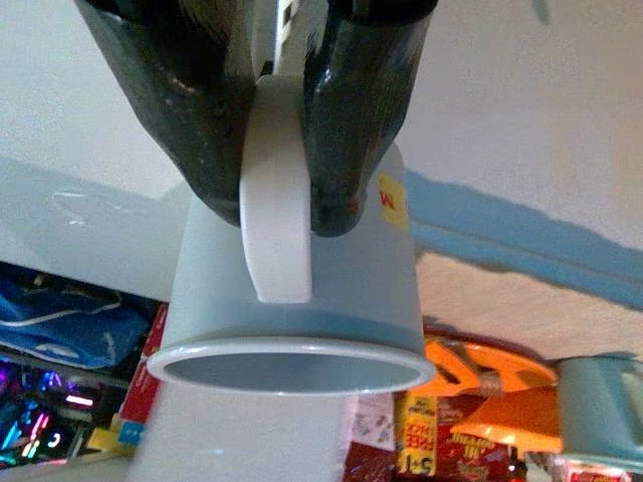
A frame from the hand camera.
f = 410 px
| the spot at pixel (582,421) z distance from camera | 0.322 m. |
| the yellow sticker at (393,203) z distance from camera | 0.135 m. |
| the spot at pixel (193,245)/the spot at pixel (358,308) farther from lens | The spot at pixel (193,245). |
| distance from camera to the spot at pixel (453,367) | 0.427 m. |
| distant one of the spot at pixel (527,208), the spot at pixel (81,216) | The spot at pixel (81,216). |
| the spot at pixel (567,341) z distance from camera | 0.309 m. |
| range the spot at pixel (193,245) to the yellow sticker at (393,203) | 0.065 m. |
